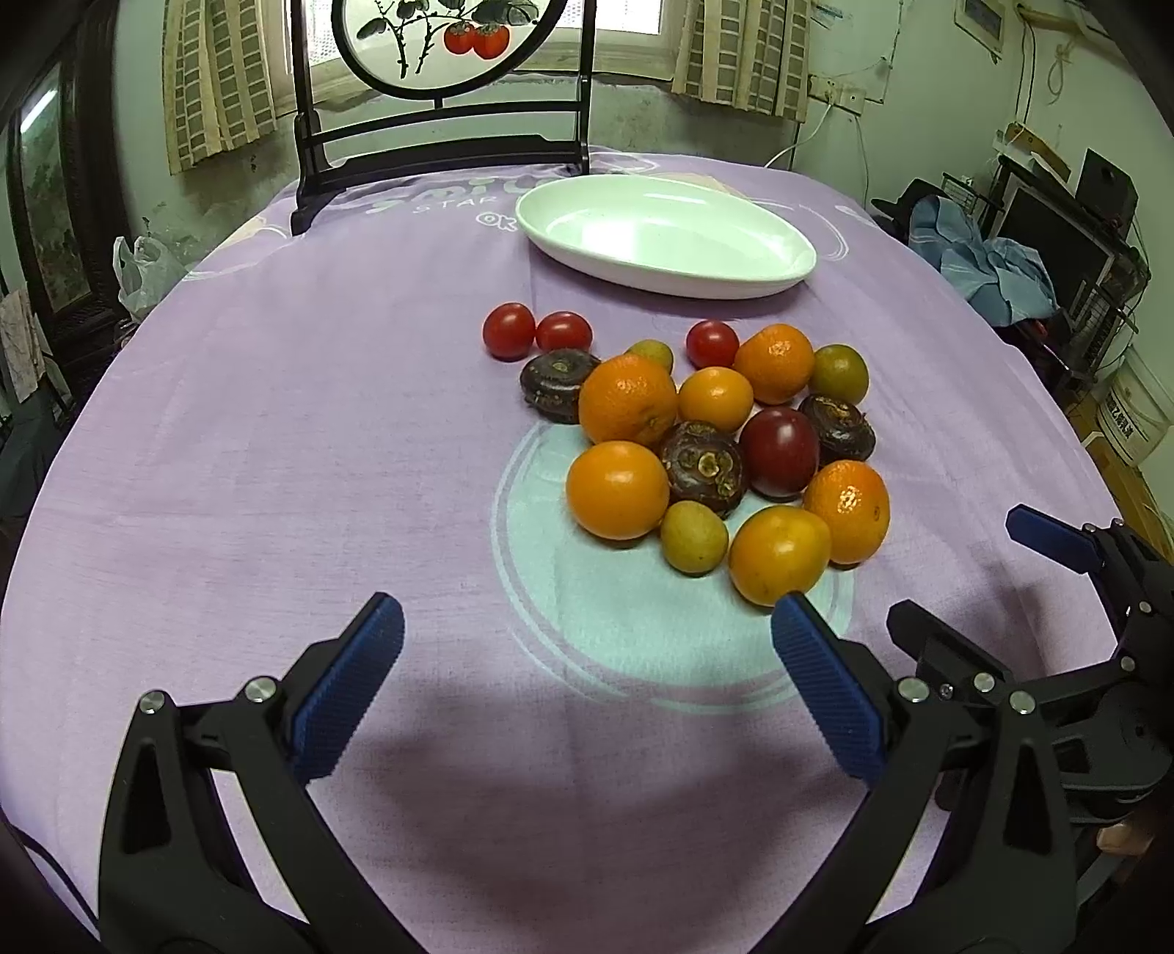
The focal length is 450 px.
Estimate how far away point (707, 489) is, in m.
0.176
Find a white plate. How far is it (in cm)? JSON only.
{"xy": [650, 233], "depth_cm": 36.4}
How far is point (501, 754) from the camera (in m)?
0.121
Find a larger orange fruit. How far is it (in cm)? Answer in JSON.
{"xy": [629, 395], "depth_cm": 18.2}
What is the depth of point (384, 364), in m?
0.235
